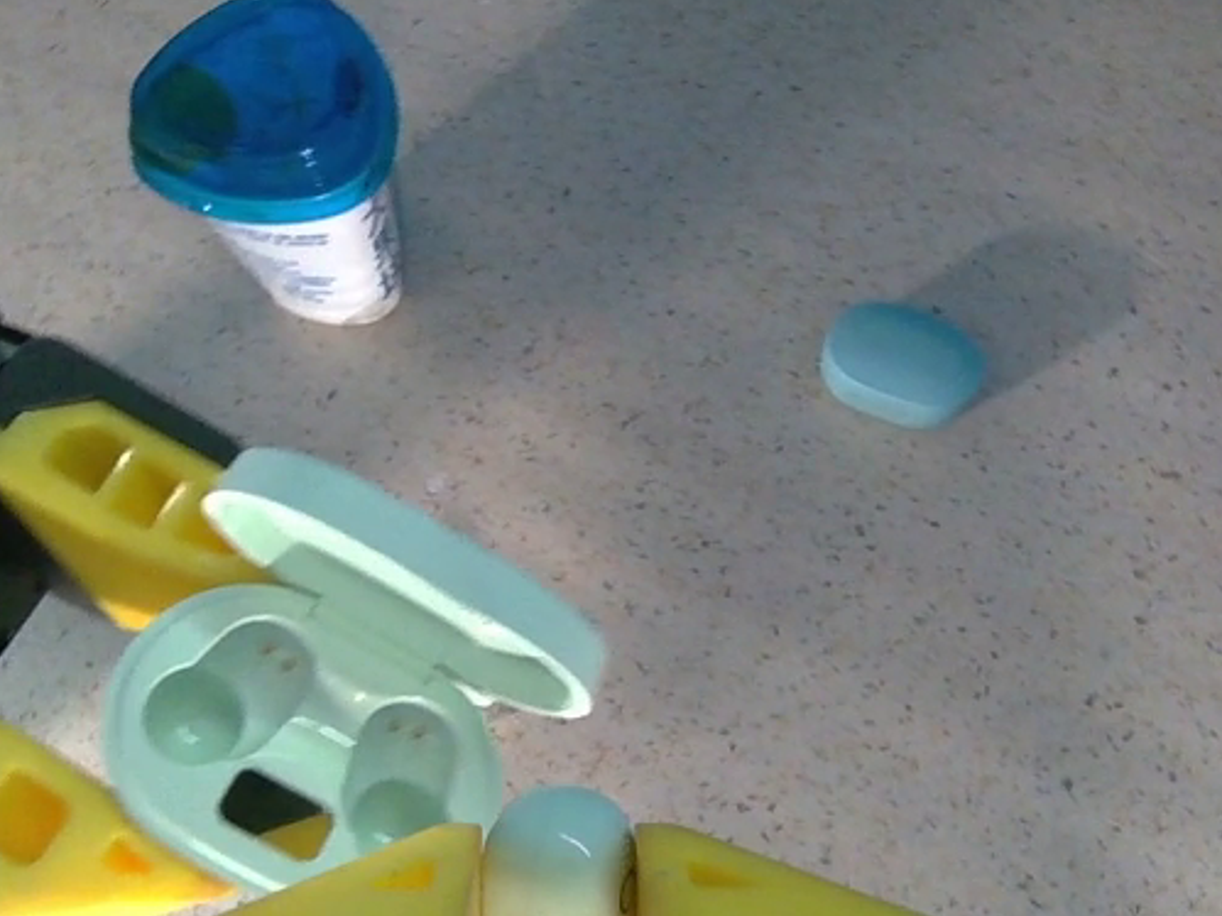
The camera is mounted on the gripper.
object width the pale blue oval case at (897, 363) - 58 mm.
